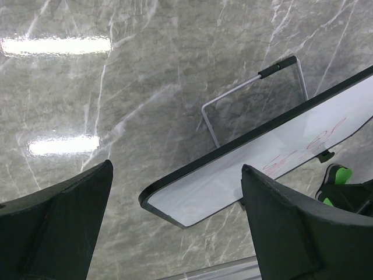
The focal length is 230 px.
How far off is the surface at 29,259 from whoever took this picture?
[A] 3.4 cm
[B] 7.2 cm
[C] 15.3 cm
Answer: [B]
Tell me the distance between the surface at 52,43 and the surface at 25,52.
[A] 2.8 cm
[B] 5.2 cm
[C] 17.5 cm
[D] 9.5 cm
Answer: [A]
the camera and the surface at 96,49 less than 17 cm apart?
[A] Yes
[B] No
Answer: [B]
